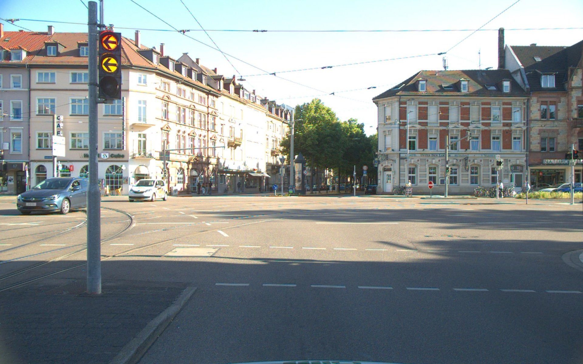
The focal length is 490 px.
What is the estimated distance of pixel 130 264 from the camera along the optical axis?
8.12 metres

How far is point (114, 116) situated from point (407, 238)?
51.0 meters

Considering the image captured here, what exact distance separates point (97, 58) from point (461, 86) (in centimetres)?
5740

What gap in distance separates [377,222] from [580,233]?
6.19 meters

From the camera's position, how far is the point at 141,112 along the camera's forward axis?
190 feet

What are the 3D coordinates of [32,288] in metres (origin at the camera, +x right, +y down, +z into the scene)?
(-3.50, 1.38, 6.49)

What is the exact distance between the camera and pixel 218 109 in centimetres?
7667

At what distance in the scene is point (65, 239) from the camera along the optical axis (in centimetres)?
1175

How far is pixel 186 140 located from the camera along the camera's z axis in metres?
67.0

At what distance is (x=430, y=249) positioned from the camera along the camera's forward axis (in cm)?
1085

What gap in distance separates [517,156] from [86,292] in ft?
195

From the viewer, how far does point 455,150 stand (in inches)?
2291

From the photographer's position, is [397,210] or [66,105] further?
[66,105]

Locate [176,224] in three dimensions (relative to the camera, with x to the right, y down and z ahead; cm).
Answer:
(-385, 138, 1575)

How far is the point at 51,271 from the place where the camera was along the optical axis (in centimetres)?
751

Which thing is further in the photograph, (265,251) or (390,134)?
(390,134)

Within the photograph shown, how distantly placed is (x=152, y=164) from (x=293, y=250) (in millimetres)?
51368

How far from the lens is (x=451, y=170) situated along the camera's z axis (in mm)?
58238

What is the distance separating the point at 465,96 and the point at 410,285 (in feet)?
179

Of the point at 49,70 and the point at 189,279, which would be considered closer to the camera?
the point at 189,279

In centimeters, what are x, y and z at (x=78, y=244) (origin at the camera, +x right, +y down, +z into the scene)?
(-483, 138, 1087)

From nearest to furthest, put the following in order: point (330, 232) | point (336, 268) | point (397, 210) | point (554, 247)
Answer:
1. point (336, 268)
2. point (554, 247)
3. point (330, 232)
4. point (397, 210)

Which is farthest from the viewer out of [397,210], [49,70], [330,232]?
[49,70]
